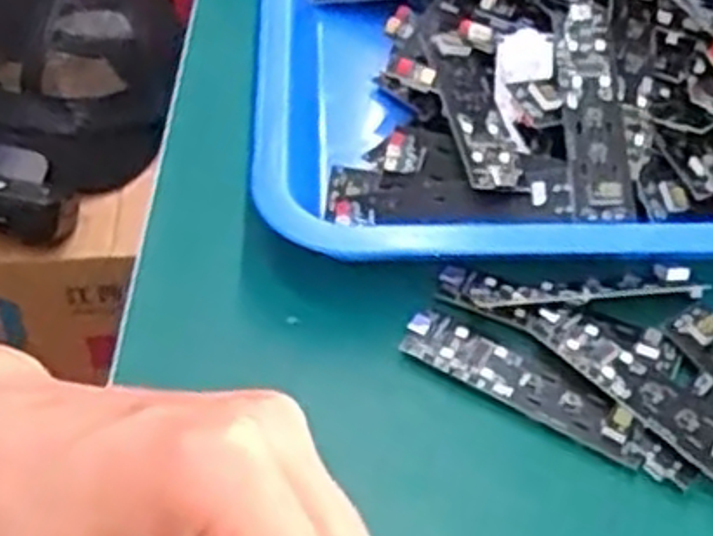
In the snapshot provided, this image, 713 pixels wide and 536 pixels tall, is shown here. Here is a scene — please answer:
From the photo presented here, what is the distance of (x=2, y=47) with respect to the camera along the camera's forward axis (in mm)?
780

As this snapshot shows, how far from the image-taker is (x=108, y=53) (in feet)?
2.766

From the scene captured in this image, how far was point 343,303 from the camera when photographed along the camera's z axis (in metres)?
0.403

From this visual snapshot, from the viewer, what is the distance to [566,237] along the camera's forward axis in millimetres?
385

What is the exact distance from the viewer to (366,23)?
523 mm

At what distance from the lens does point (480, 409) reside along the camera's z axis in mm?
372

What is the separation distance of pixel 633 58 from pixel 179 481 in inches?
11.08

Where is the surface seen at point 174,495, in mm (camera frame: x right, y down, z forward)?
(-37, 46, 225)

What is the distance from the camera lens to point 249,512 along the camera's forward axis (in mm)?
224

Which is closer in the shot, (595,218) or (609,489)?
(609,489)

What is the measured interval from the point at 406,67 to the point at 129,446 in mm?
241

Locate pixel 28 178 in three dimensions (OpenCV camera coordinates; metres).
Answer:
(-0.213, -0.059, 0.716)

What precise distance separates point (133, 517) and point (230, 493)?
22mm

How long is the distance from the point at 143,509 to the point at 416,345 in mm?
173

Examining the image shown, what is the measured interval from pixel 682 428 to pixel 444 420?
8.0 cm

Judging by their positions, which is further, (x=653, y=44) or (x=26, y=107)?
(x=26, y=107)

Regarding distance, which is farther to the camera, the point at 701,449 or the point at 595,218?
the point at 595,218

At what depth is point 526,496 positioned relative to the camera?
0.347 m

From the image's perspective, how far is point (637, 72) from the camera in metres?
0.426

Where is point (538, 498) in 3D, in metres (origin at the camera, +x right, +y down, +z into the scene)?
(0.059, 0.074, 0.347)

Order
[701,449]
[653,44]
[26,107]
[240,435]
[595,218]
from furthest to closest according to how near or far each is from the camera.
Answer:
[26,107] → [653,44] → [595,218] → [701,449] → [240,435]

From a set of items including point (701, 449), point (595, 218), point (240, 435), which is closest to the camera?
point (240, 435)

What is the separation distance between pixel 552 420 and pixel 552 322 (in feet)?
0.123
